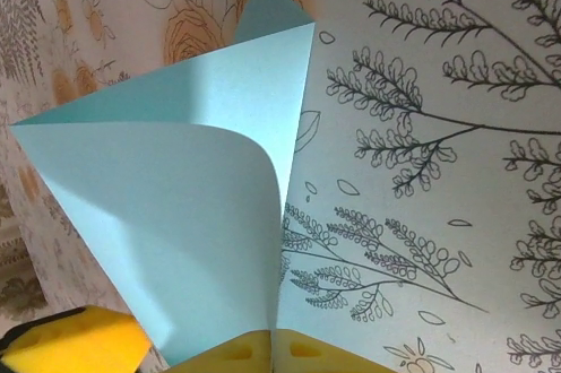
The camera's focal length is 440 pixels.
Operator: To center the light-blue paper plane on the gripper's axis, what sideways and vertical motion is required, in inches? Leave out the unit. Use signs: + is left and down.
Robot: +1.0, -1.3
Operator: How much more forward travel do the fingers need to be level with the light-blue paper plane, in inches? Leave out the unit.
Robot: 1.0
